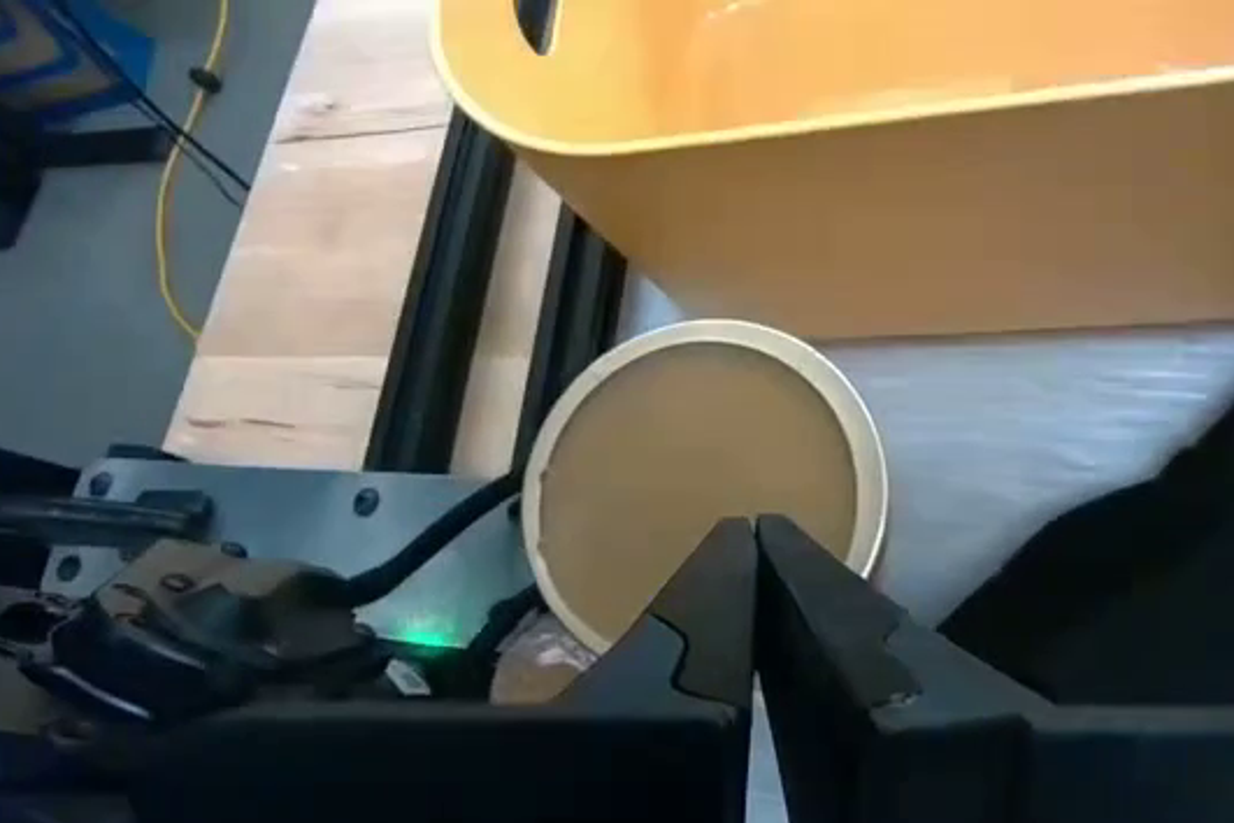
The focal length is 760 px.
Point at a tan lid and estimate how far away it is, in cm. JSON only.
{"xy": [709, 428], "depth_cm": 13.5}
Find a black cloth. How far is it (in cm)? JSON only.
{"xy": [1225, 584], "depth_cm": 18.5}
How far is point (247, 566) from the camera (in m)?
0.153
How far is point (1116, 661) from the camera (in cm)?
18.6
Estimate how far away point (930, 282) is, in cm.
18.6
